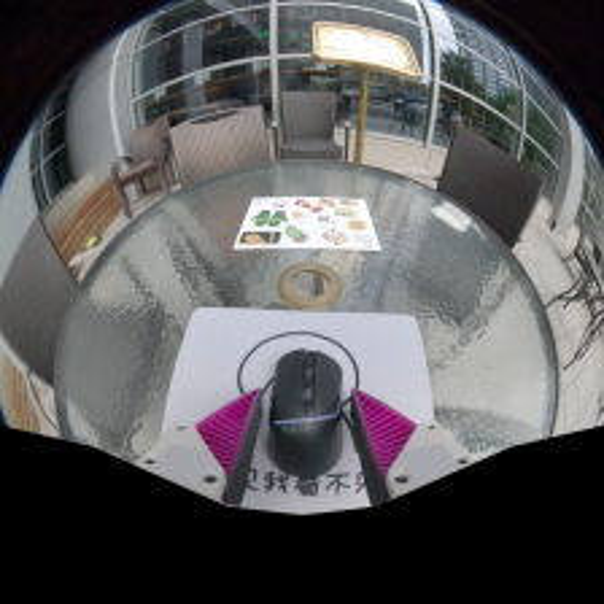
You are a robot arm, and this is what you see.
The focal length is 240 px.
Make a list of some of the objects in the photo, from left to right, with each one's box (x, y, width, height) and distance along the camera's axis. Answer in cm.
- brown wicker chair: [111, 116, 59, 102]; 175.3 cm
- white mouse pad: [162, 307, 272, 205]; 23.7 cm
- brown wicker chair: [170, 105, 100, 81]; 92.0 cm
- white sticker sheet: [235, 197, 145, 54]; 37.4 cm
- beige tape roll: [278, 262, 64, 48]; 27.1 cm

